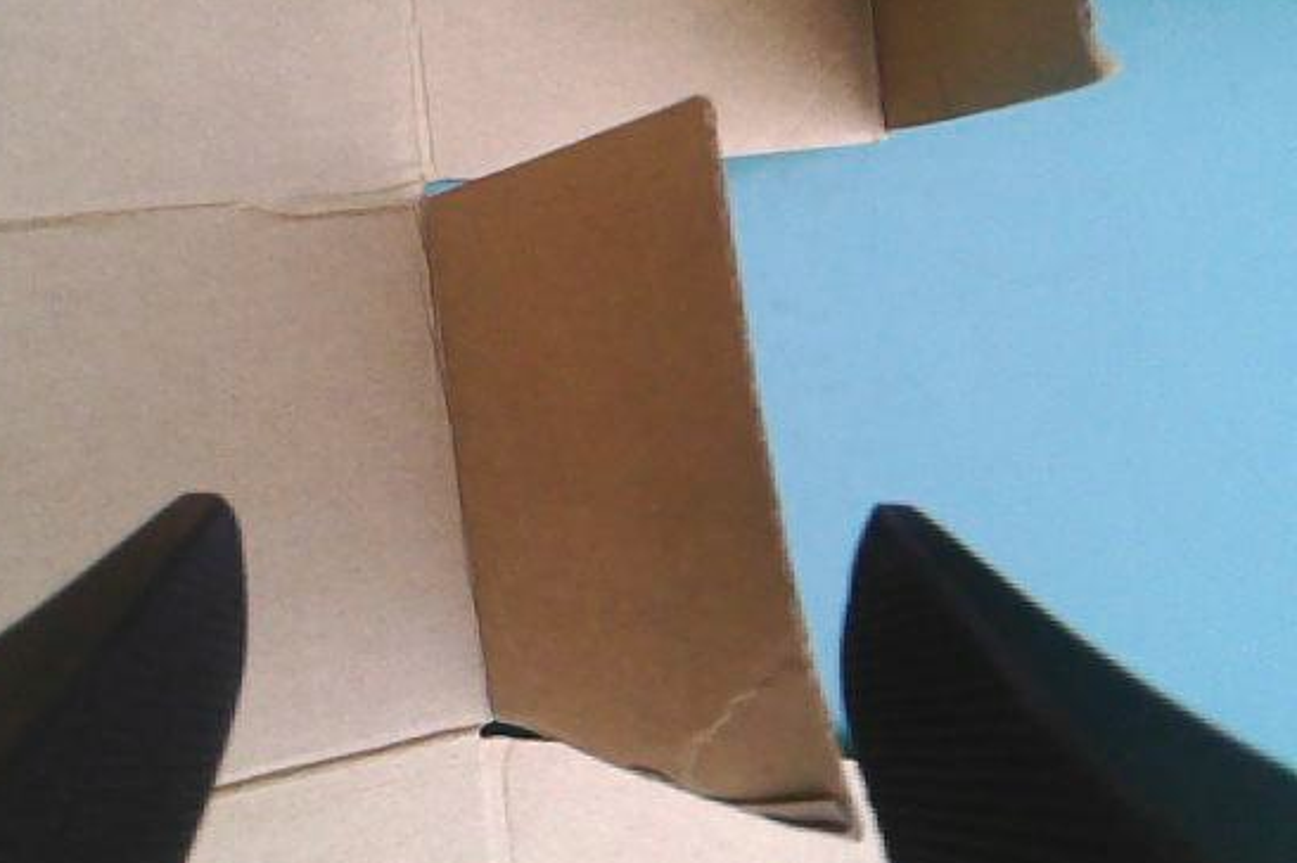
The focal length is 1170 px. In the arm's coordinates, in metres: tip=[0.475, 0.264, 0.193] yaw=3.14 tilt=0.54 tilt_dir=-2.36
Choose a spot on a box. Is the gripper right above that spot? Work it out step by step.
Box: at (141, 46)
Spot straight below the gripper: (328, 453)
Error right in the picture ≈ -0.033 m
Error up in the picture ≈ 0.071 m
Picture right, in the arm's axes = (cos(yaw), sin(yaw)) = (cos(3.14), sin(3.14)) = (-1.000, 0.002)
Picture up, in the arm's axes = (-sin(yaw), cos(yaw)) = (-0.002, -1.000)
Move = error right × picture right + error up × picture up = -0.033 × (-1.000, 0.002) + 0.071 × (-0.002, -1.000) = (0.033, -0.071) m
Target = tip + move = (0.475, 0.264) + (0.033, -0.071) = (0.508, 0.193) m
Distance to move = √(0.033² + (-0.071)²) = 0.078 m
Lined up (within 0.02 m)? 0.078 ≥ 0.02, so no
